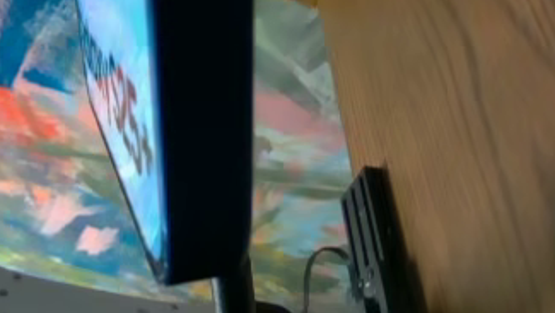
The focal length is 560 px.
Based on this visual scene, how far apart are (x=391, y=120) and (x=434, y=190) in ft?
0.36

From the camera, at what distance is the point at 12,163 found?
3.581 ft

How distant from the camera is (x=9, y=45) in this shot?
0.87 metres

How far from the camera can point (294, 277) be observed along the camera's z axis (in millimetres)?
1518

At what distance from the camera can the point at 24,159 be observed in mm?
1084

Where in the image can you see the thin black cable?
(229,308)

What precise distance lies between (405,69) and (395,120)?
49 mm

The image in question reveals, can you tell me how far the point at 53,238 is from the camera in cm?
131.1

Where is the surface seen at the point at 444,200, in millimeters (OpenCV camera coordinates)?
(132, 36, 457)

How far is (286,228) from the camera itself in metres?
1.33

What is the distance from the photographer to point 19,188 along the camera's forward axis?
3.782 ft

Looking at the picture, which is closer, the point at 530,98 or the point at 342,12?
the point at 530,98

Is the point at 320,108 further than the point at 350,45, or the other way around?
the point at 320,108

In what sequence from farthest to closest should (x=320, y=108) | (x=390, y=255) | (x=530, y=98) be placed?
(x=320, y=108) → (x=390, y=255) → (x=530, y=98)

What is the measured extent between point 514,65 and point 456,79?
6.5 cm

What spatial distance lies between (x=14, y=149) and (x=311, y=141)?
58.9cm

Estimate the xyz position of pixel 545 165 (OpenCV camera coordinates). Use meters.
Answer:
(0.165, 0.006, 0.361)

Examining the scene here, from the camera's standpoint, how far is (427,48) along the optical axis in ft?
1.69
